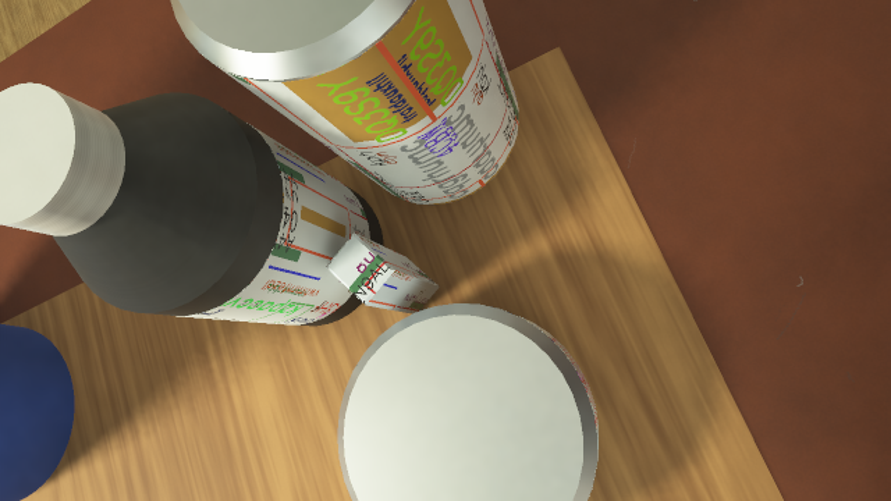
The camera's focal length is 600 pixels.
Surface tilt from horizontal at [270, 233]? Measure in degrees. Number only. 90
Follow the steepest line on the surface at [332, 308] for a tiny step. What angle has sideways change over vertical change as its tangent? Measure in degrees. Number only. 0
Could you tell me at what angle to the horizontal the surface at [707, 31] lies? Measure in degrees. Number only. 0
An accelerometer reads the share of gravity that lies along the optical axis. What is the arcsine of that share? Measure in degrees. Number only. 73
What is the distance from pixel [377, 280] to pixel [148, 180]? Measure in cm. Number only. 7
